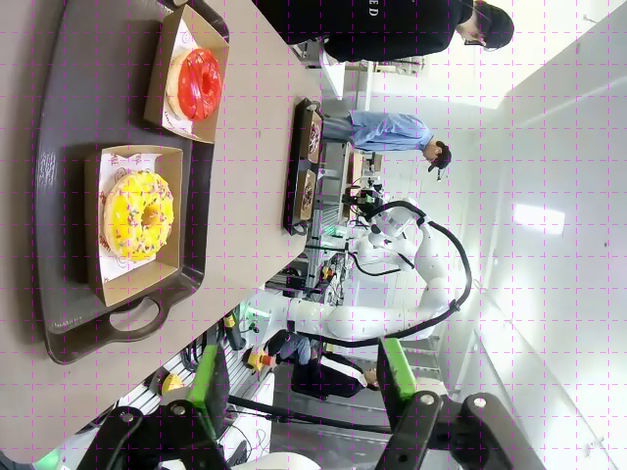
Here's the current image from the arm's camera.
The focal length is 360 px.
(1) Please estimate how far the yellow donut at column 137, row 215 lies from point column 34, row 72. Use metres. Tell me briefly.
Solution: Roughly 0.17 m in a straight line.
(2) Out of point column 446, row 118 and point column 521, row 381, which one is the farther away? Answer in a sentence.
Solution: Point column 446, row 118 is the more distant one.
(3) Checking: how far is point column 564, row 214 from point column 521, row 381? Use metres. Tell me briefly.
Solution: ~1.55 m
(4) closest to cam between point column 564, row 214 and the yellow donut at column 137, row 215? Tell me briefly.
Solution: the yellow donut at column 137, row 215
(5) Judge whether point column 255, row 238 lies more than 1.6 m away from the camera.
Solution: No.
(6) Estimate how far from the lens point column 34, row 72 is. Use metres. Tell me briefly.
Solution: About 0.19 m.
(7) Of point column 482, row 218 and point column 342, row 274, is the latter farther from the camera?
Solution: No.
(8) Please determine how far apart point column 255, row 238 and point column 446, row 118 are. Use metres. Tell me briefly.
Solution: ~4.47 m
